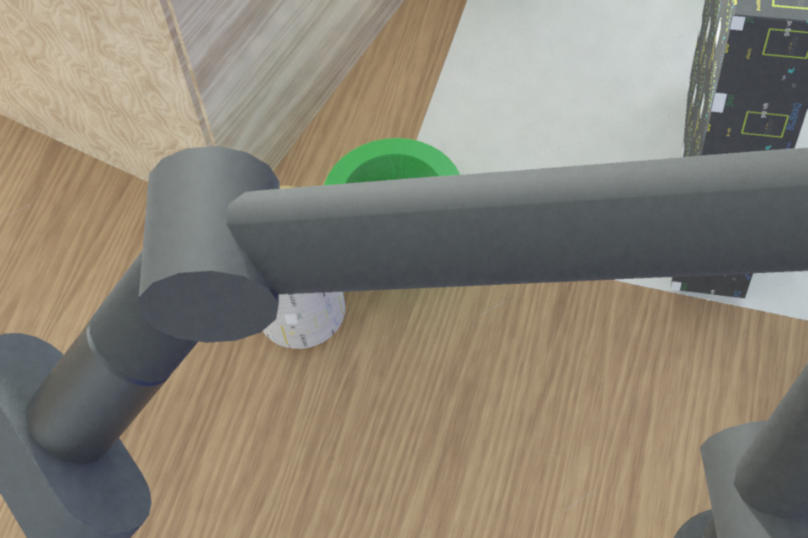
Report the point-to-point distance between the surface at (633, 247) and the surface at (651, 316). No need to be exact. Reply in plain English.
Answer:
Estimated: 45 cm.
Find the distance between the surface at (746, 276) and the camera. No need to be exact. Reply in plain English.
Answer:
87 cm, roughly.
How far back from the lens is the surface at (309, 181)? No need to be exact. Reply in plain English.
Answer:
Looks like 98 cm.
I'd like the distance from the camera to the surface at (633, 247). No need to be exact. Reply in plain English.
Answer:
Approximately 46 cm.
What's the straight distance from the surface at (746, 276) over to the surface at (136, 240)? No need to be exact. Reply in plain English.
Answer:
They're about 47 cm apart.
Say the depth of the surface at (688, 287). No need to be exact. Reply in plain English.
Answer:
Estimated at 90 cm.
